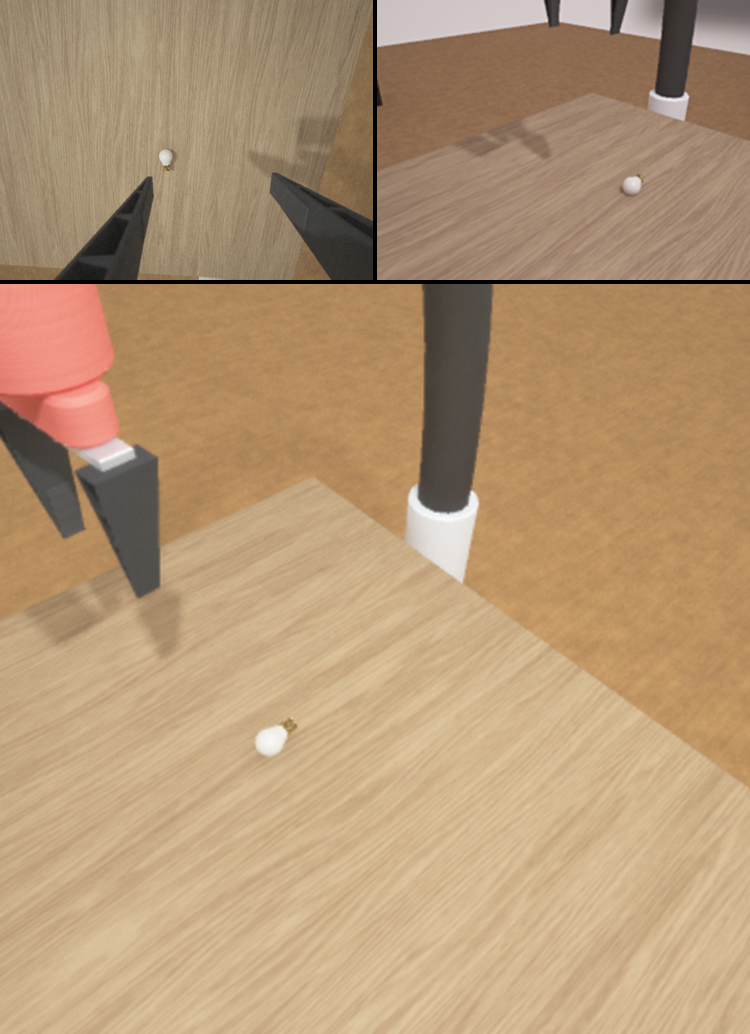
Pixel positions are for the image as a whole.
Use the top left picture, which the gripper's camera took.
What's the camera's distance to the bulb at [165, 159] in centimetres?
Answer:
roughly 34.6 centimetres
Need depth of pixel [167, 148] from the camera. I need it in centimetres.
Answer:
roughly 36.7 centimetres
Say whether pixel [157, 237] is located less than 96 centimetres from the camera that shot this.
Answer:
yes
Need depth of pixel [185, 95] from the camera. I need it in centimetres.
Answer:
roughly 33.9 centimetres
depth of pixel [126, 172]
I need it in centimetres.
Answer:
roughly 37.9 centimetres
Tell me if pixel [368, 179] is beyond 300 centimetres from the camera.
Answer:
no
